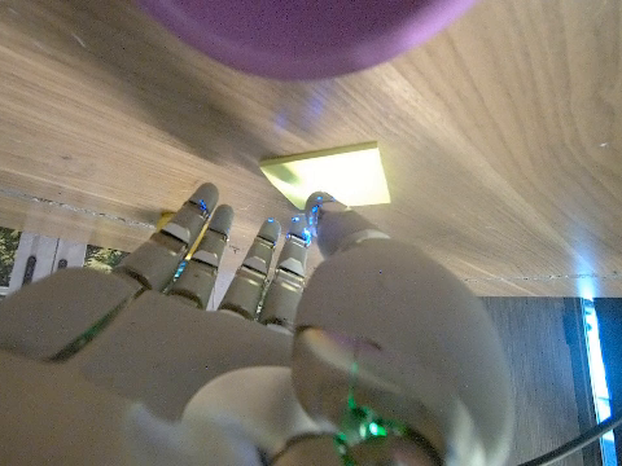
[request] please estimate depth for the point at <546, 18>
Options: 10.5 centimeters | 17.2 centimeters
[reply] 10.5 centimeters
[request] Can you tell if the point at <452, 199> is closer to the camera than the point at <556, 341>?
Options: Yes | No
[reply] Yes
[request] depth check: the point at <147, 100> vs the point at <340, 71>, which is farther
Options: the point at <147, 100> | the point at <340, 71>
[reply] the point at <147, 100>
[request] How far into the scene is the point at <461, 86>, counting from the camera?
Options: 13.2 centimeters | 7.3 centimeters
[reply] 13.2 centimeters
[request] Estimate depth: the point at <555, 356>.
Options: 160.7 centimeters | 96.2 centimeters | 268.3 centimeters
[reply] 160.7 centimeters
